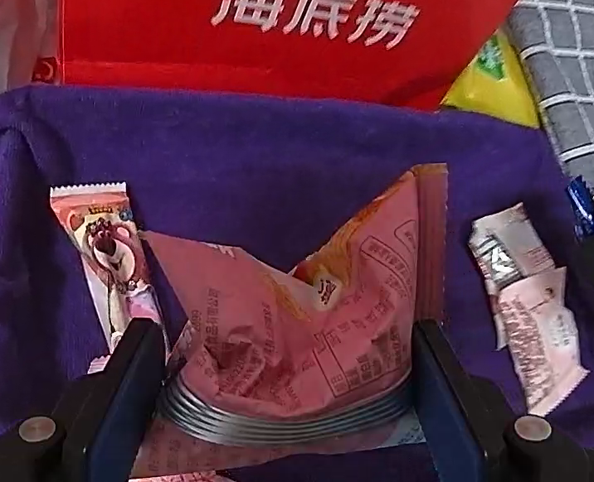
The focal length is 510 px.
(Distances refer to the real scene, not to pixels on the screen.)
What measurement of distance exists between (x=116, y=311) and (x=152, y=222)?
59 millimetres

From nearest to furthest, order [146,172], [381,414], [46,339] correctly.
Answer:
[381,414] → [46,339] → [146,172]

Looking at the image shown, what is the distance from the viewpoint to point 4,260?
164mm

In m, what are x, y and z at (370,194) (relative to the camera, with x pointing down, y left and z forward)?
(-0.026, -0.041, 0.281)

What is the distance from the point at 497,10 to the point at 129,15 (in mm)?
183

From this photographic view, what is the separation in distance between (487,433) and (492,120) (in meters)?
0.275

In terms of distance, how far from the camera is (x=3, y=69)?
0.655ft

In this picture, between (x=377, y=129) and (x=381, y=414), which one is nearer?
(x=381, y=414)

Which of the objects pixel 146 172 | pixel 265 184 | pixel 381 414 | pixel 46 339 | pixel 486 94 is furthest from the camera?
pixel 486 94

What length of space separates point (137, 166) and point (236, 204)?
0.171 feet

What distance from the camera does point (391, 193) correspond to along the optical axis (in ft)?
0.399

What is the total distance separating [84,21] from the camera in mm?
183

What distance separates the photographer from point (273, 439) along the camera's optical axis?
0.099 metres

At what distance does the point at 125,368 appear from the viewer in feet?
0.294

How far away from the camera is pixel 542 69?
1.032ft

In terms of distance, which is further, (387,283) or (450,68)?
(450,68)

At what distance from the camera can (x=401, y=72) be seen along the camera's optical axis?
0.257 m

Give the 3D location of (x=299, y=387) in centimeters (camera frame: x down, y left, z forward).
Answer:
(2.9, 0.0, 9.7)

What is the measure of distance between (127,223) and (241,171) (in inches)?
2.75

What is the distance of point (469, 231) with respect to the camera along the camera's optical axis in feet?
0.959

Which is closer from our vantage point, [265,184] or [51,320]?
[51,320]

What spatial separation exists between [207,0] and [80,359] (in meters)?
0.156

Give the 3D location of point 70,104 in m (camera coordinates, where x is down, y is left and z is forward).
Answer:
(-0.060, 0.102, 0.207)
